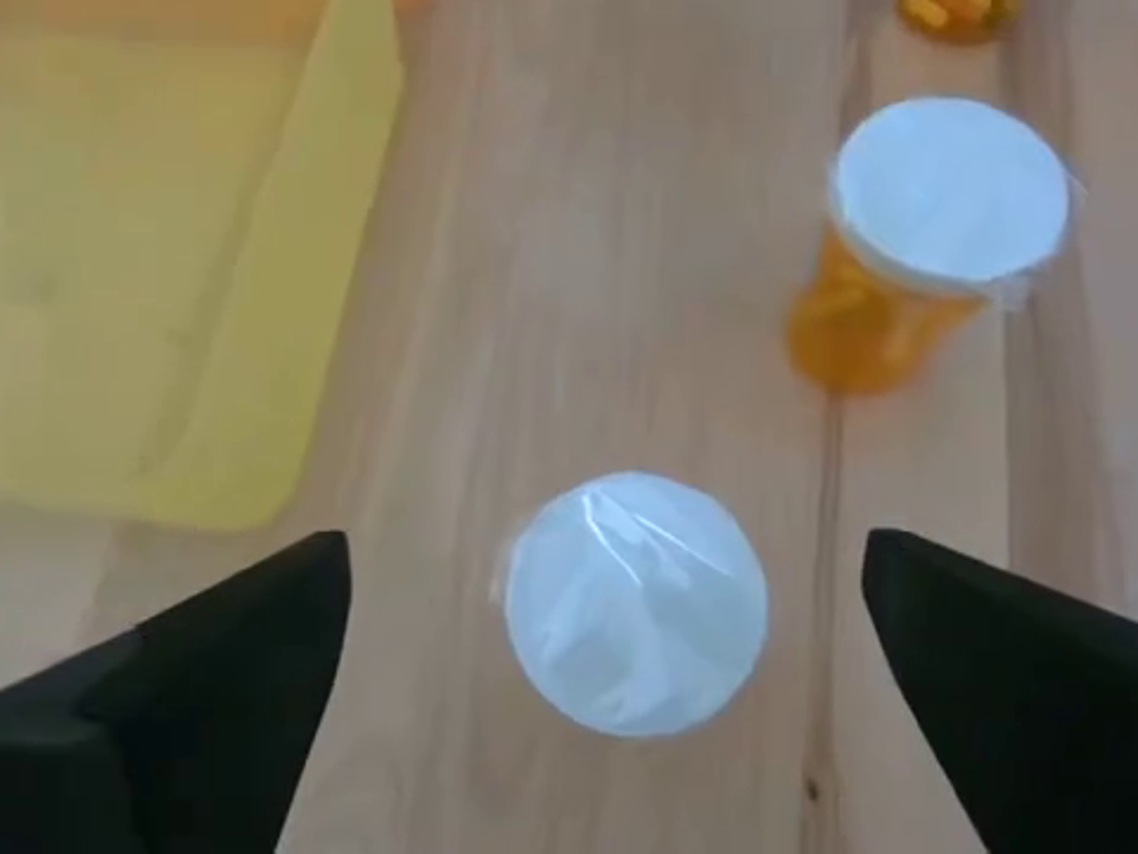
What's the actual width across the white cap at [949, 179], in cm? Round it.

5

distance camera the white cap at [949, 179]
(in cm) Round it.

15

